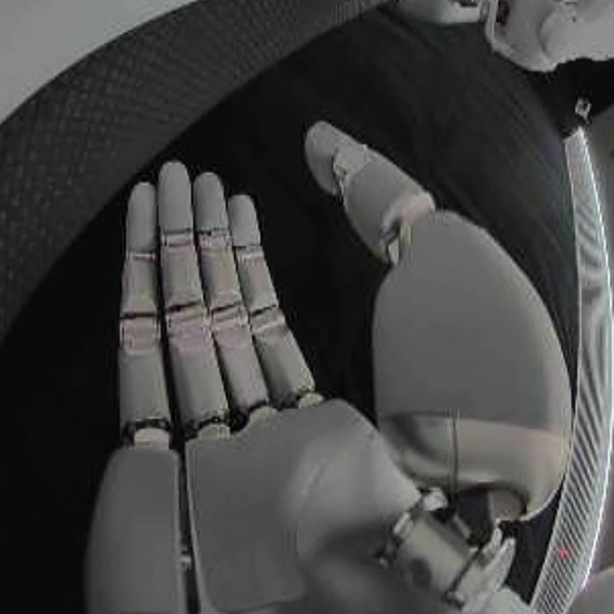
I'm wondering how far the surface at <179, 47> is from the surface at <104, 102>. (Unit: mm) No need to be exact.

Approx. 64mm

How much distance separates the camera from the surface at <143, 151>? (Unit: mm) No need to be exact.

Approx. 201mm

Find the depth of the surface at <129, 31>. (Unit: mm) No need to be exact.

Approx. 104mm

Has the surface at <486, 204> got more than 800mm of space between it and the camera?

Yes

Report the depth value at the surface at <104, 102>. (Unit: mm) No need to be exact.

Approx. 127mm

